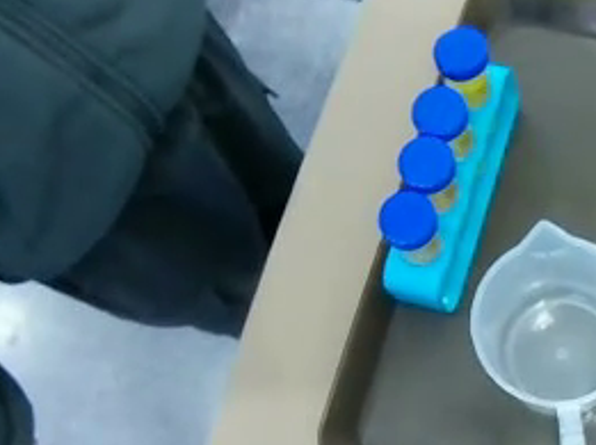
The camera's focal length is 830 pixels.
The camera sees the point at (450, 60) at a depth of 50.6 cm.
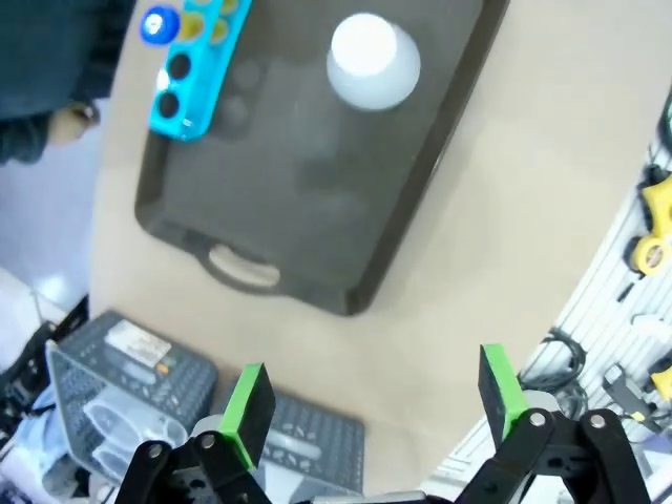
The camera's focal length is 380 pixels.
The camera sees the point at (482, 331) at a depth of 42.6 cm.
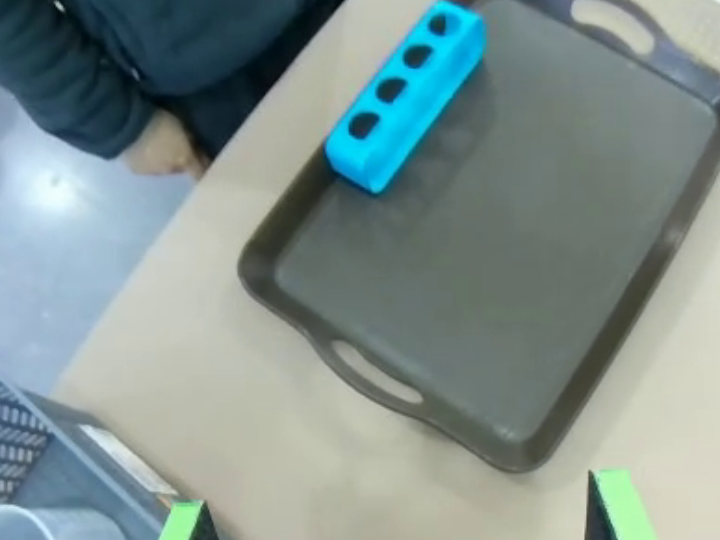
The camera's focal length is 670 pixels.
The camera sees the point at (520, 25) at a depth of 59.2 cm.
